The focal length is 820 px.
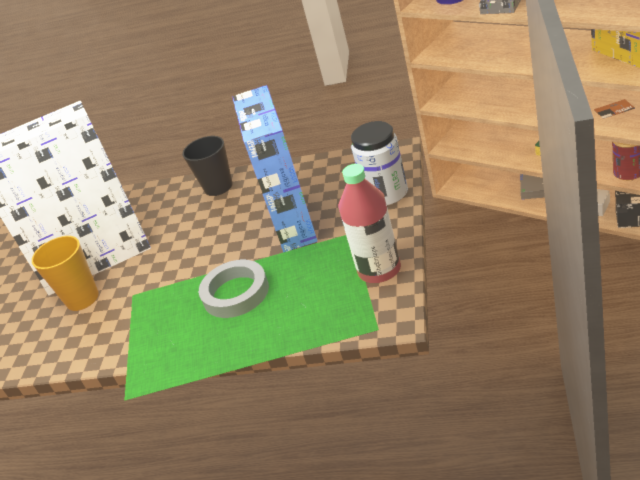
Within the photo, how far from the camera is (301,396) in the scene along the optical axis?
2025mm

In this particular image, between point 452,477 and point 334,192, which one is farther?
point 452,477

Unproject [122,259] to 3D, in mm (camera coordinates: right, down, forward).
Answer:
(-347, 34, 1449)

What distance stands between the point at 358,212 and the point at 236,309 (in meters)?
0.249

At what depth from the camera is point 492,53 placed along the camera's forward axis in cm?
216.3

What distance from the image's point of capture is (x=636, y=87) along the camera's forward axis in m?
1.884

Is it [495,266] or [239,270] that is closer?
[239,270]

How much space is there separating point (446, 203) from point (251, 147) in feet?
4.381

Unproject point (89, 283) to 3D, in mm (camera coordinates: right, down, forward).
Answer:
(-380, 72, 1360)

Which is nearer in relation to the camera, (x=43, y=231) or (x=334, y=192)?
(x=43, y=231)

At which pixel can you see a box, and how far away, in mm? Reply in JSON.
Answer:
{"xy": [274, 168], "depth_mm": 1262}

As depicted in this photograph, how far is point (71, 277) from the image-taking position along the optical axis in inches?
52.15

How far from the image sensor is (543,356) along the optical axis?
1.937 meters

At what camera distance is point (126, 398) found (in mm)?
1184

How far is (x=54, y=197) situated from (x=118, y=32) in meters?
3.140

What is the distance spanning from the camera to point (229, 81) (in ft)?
11.444

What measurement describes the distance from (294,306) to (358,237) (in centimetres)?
15.1

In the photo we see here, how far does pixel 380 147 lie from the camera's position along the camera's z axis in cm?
131.6
